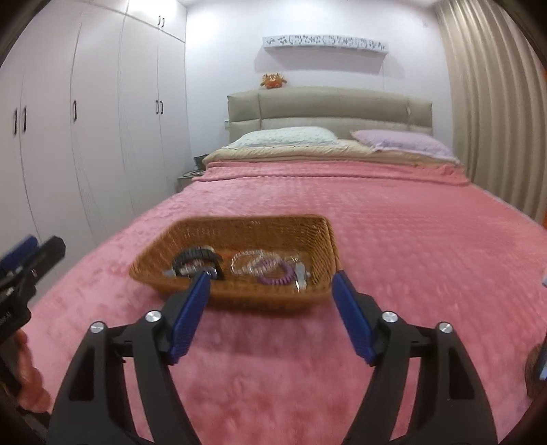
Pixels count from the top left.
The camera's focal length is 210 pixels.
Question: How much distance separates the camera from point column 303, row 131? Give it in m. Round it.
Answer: 1.2

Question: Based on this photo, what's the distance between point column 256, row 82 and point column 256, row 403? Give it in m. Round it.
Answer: 2.1

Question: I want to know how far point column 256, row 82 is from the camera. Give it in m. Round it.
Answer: 1.7

